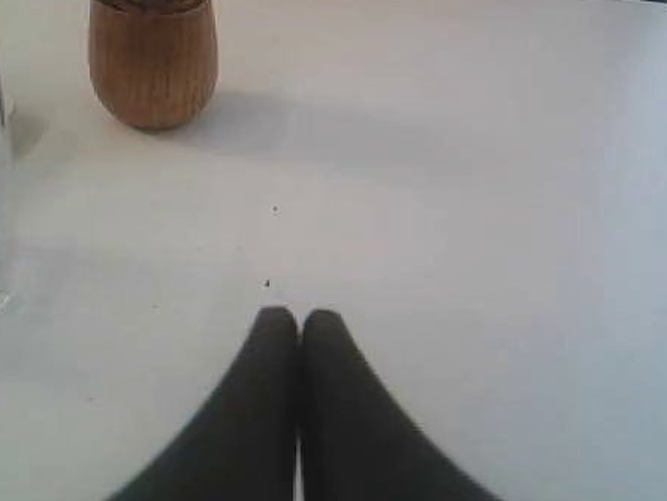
How far to the left or right of where the gripper is pointing is the upright wooden cup? [mm] Answer in JSON. Use signs: + is right. Answer: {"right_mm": -73}
Compute the depth of the upright wooden cup in camera coordinates. [mm] Answer in JSON. Answer: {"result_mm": 405}
